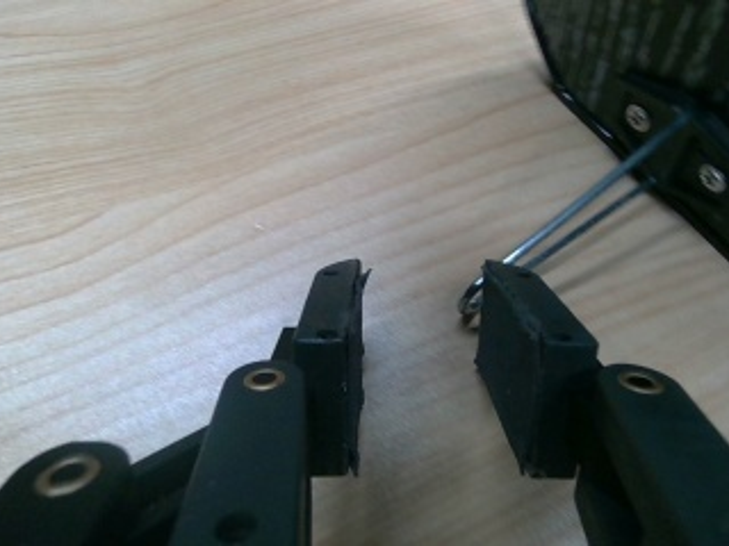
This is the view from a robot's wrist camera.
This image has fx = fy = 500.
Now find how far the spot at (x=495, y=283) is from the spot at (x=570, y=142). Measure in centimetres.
8.3
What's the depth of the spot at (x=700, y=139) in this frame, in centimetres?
11.4
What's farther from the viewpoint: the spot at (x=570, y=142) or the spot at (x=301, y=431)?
spot at (x=570, y=142)
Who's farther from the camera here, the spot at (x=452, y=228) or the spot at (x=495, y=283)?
spot at (x=452, y=228)
